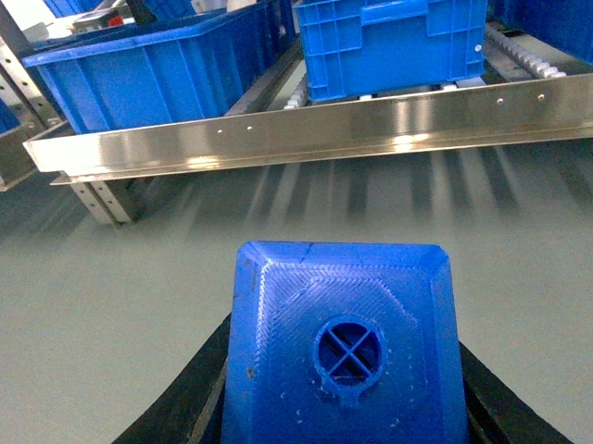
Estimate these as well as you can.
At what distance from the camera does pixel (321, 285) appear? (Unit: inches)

Around 3 inches.

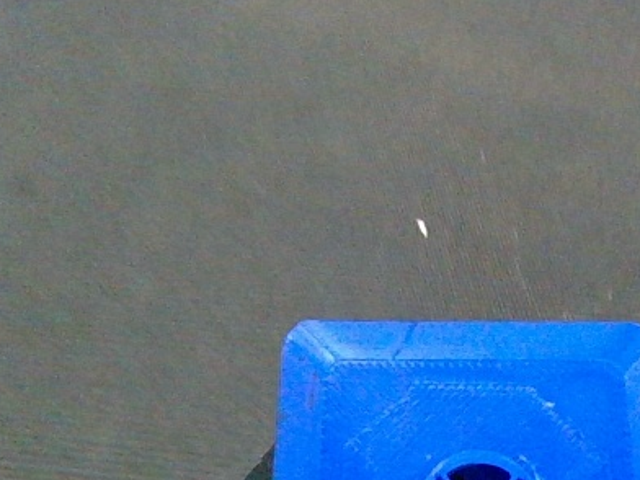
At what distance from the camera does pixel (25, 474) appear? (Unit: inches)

Around 8 inches.

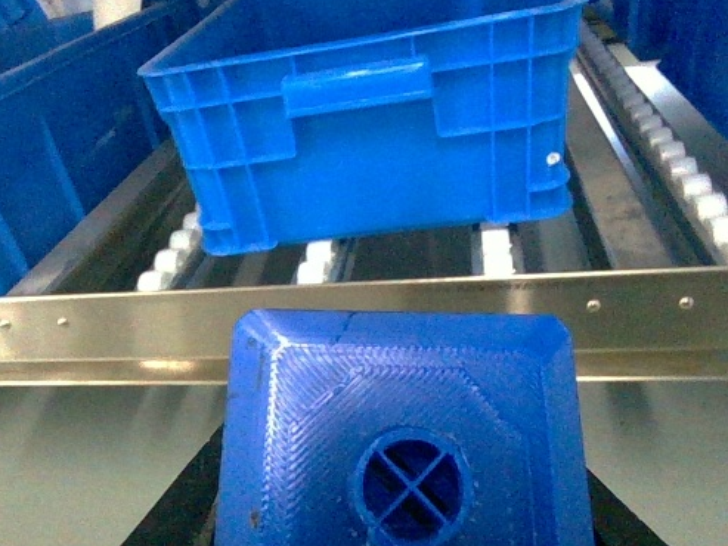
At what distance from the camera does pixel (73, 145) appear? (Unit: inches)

Around 24 inches.

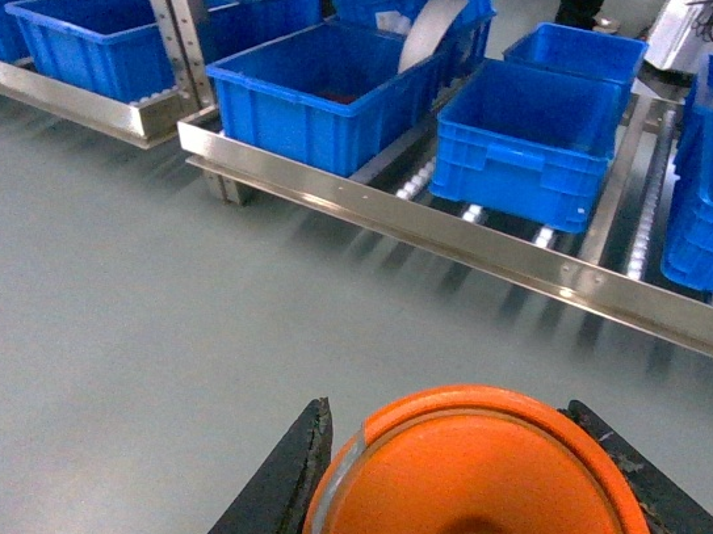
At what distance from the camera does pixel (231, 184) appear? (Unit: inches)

Around 61 inches.

